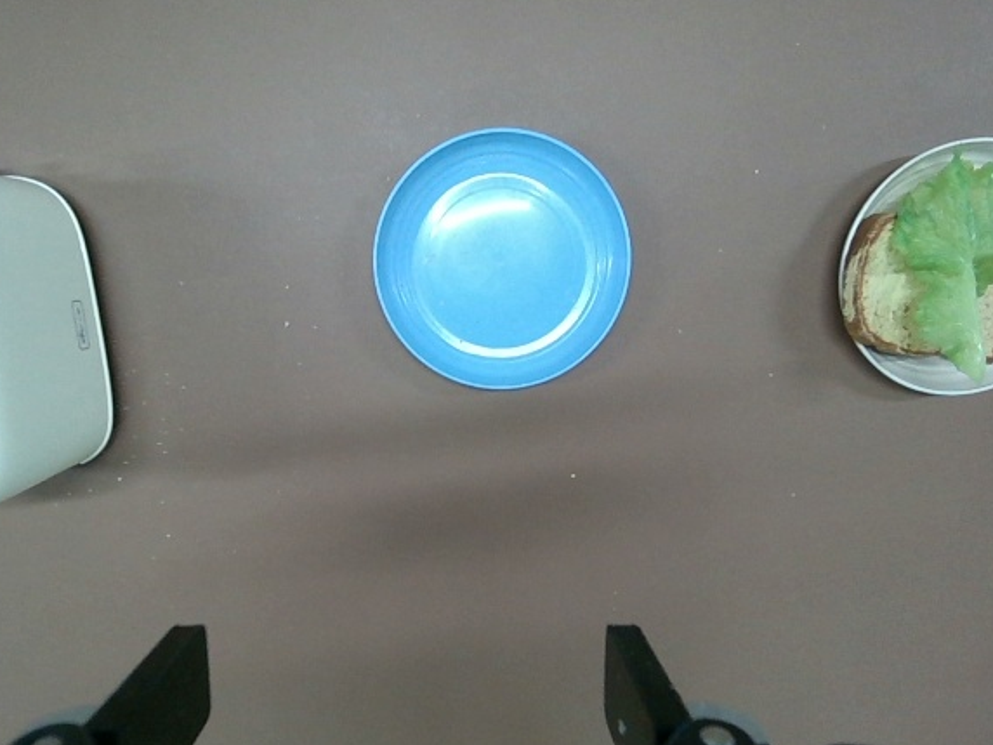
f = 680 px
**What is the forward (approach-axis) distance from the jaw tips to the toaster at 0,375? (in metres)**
0.255 metres.

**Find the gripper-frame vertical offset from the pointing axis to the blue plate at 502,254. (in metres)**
0.132 metres up.

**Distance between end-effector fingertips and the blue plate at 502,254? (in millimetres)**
407 millimetres.

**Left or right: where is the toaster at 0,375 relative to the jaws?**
Left.

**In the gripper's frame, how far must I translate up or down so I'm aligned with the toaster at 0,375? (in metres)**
0.045 metres up.

